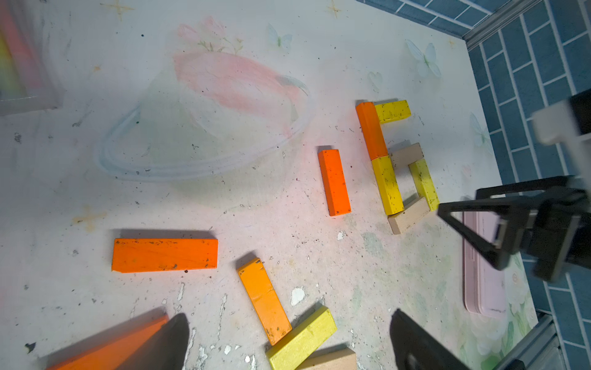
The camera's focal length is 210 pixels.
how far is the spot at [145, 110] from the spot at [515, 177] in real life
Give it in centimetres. About 82.7 centimetres.
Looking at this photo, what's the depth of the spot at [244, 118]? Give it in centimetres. About 26.5 centimetres.
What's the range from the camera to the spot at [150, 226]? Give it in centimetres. 20.9 centimetres from the camera.
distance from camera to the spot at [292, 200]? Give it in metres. Close to 0.277 metres.
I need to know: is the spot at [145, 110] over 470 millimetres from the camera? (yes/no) No.
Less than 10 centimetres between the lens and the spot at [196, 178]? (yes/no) No.
